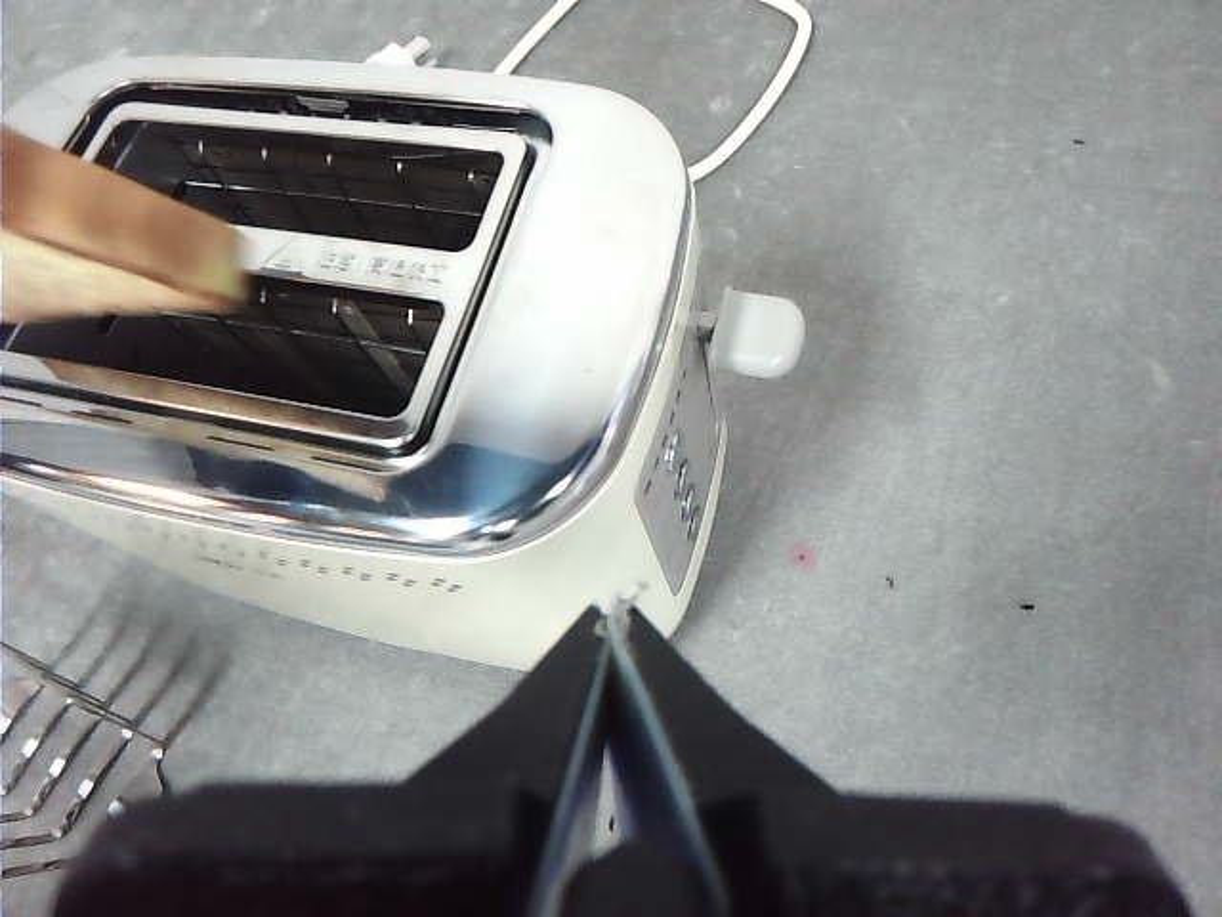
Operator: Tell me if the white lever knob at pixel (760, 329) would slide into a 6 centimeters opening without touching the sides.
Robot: yes
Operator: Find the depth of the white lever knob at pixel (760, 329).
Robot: Looks like 27.0 centimeters.
